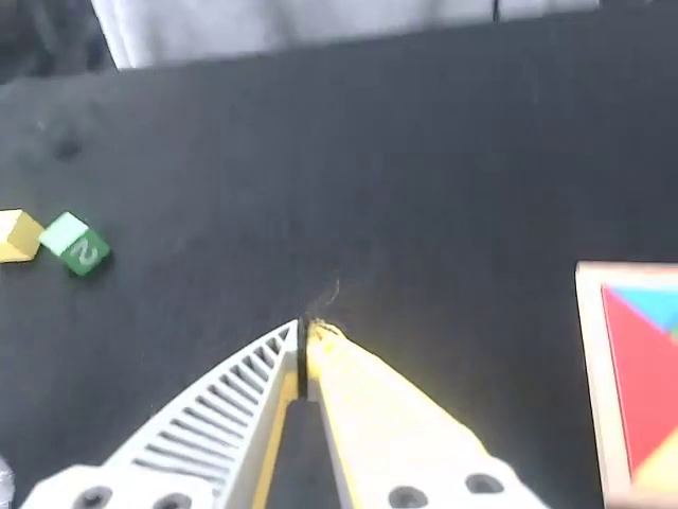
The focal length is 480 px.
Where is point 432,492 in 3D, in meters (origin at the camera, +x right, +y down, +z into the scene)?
(0.016, 0.036, 0.072)

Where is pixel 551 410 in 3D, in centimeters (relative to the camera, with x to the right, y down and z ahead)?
(11.2, 8.2, 24.3)

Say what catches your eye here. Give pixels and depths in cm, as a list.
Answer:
- green cube (77, 247): 34.5 cm
- yellow cube (16, 237): 36.6 cm

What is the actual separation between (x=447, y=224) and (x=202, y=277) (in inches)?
6.67

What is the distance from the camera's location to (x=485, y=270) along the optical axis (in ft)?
0.957

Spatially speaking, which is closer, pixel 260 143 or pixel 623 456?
pixel 623 456

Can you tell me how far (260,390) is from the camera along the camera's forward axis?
0.099 metres

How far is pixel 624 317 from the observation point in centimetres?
25.6

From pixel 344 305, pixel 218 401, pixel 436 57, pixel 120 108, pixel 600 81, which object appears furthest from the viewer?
pixel 120 108

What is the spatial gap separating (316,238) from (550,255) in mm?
149

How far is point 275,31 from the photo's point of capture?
2.033ft

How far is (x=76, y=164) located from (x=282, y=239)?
0.216 metres

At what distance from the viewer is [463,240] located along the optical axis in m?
0.306

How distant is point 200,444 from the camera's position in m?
0.081

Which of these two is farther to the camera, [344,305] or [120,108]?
[120,108]

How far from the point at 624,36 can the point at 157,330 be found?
404 mm

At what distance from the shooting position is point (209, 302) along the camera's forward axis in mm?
320

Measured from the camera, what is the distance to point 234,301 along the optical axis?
1.039ft
